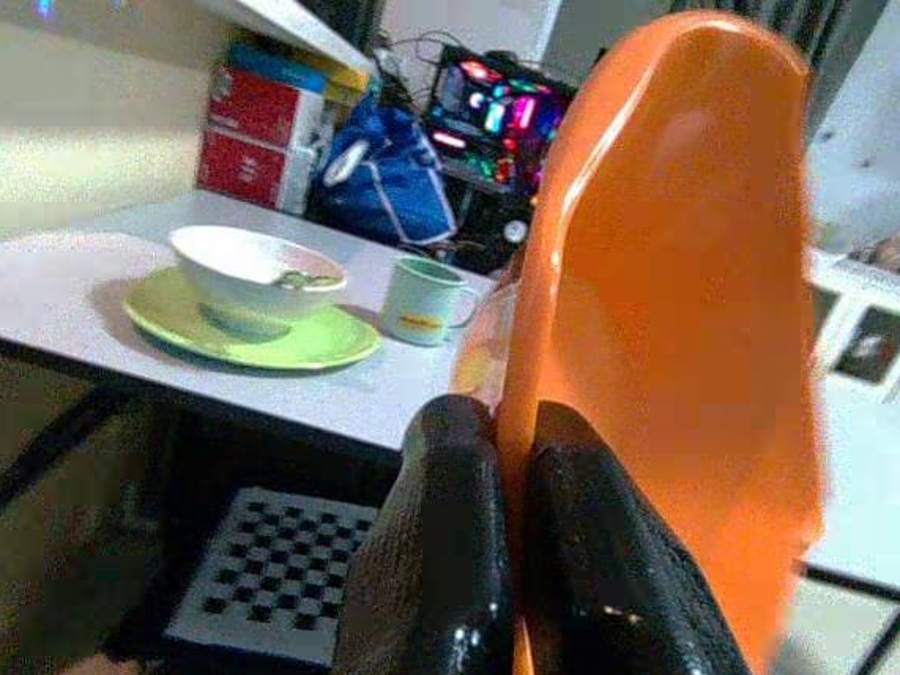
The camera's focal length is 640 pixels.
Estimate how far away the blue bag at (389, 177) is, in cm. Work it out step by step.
Physical size ≈ 23.7 cm
Opposite edges: (331, 148), (450, 207)
Apparent size = √((450 − 331)² + (207 − 148)²) = 133 px
Distance = focal length × physical size ÷ apparent size = 640 × 23.7 ÷ 133 = 114.0 cm
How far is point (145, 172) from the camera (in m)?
0.917
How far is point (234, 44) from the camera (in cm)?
106.2
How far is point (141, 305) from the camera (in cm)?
52.8
